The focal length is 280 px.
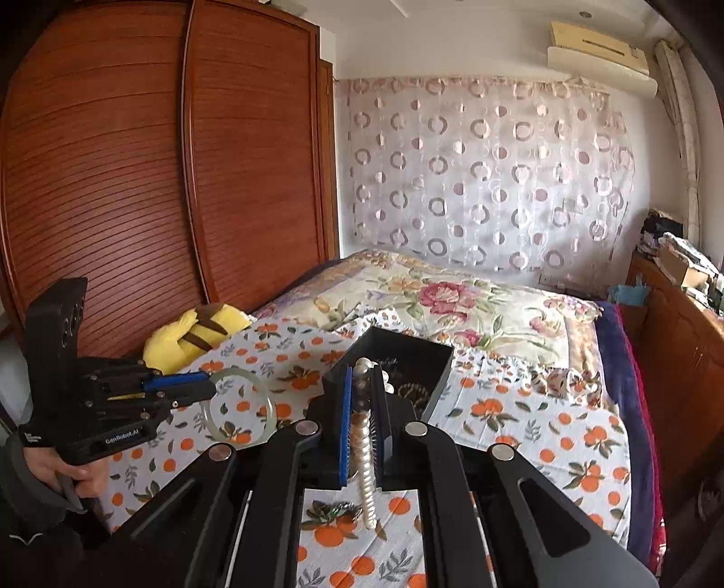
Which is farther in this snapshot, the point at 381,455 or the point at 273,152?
the point at 273,152

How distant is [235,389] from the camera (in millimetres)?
374

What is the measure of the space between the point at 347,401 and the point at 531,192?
2.075 meters

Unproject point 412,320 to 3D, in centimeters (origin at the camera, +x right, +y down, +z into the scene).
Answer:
(19.8, 5.7, 104.2)

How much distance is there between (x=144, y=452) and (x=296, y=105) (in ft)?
4.526

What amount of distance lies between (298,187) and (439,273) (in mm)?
829

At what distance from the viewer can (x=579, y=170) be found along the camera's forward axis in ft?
4.242

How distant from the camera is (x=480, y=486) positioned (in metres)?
0.064

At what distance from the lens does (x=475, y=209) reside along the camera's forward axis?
6.063 ft

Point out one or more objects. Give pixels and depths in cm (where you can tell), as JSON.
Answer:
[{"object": "box", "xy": [433, 357], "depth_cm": 36.6}, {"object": "pearl necklace", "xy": [365, 475]}, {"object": "bangle", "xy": [270, 406]}, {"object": "wardrobe", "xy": [135, 181], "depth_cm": 58.7}]

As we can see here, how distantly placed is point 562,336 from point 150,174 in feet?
5.116

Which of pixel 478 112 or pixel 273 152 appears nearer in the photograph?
pixel 273 152

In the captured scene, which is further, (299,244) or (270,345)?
(299,244)

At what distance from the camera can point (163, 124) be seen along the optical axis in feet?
1.944

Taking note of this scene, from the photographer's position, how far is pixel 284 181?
44.57 inches

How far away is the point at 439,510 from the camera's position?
0.049 m

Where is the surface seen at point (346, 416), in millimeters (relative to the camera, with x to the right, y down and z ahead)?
(-5, 38, 90)

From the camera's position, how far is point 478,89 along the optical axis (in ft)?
4.609
